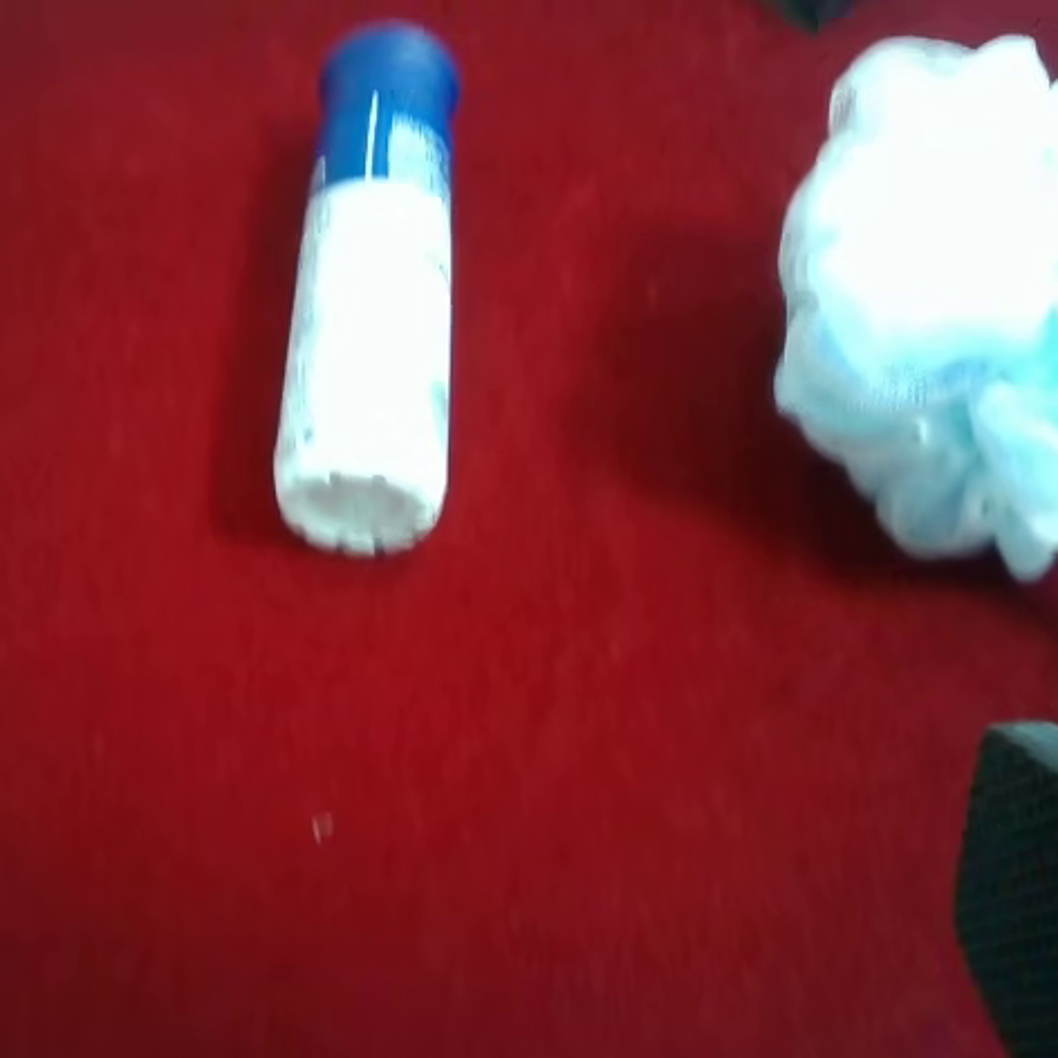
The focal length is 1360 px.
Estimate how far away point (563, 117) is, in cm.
50.8
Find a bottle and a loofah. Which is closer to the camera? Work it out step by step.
Bottle: pixel (366, 308), depth ≈ 39.9 cm
Loofah: pixel (944, 297), depth ≈ 35.2 cm
Compare the depths: 35.2 < 39.9
Answer: loofah
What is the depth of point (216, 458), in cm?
42.6
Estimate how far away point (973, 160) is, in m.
0.37
